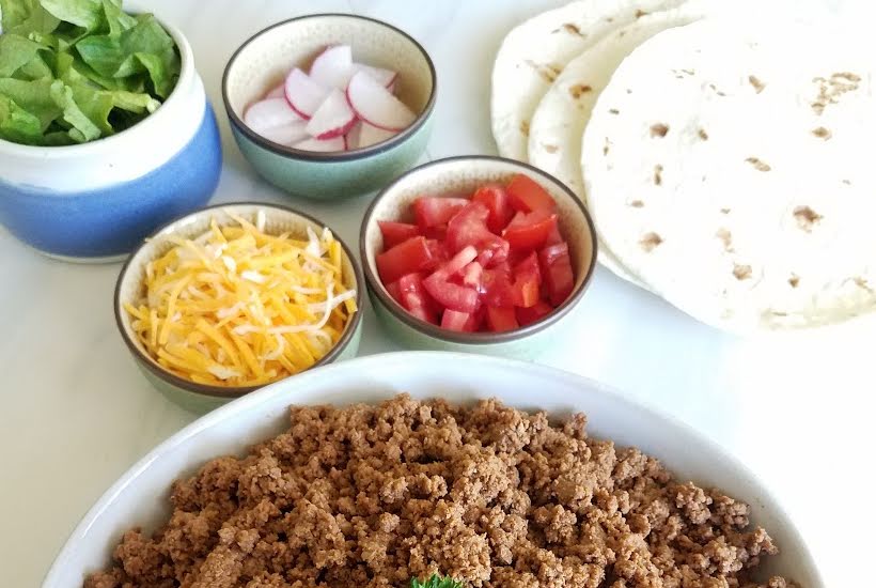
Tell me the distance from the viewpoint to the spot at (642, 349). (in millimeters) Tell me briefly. The spot at (642, 349) sits 619 mm from the camera.
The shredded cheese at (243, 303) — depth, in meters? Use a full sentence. From the viewpoint of this photo, the shredded cheese at (243, 303) is 0.558 m away.
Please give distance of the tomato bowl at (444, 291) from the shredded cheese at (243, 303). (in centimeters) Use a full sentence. The actual distance between the tomato bowl at (444, 291) and the shredded cheese at (243, 303) is close to 9.1 cm.
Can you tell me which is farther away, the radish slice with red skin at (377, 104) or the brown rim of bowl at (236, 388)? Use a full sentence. In terms of distance to the camera, between the radish slice with red skin at (377, 104) and the brown rim of bowl at (236, 388) the larger belongs to the radish slice with red skin.
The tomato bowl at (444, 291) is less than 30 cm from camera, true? no
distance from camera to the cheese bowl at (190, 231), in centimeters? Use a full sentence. The cheese bowl at (190, 231) has a depth from the camera of 59.4 cm.
